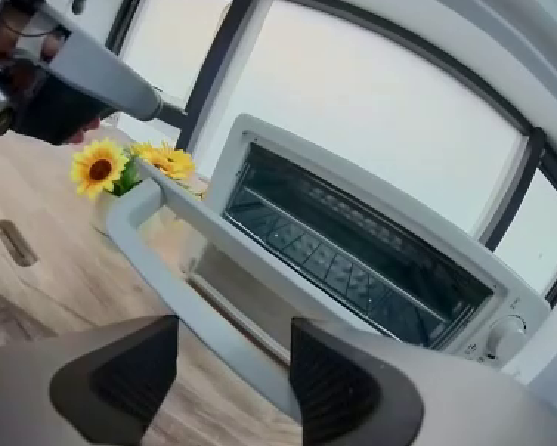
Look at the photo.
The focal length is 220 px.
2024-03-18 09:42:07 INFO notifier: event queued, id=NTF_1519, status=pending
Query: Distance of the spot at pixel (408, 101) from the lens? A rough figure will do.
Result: 975 mm
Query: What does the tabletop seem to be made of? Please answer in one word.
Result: Wood
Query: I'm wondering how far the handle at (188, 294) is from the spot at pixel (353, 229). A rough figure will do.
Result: 199 mm
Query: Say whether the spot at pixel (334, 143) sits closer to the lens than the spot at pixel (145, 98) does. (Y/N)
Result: N
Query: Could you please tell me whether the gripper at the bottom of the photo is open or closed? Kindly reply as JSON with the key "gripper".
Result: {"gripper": "open"}
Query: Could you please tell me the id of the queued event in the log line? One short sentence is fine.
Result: The id of the queued event is NTF_1519.
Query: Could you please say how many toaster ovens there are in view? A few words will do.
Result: One toaster oven
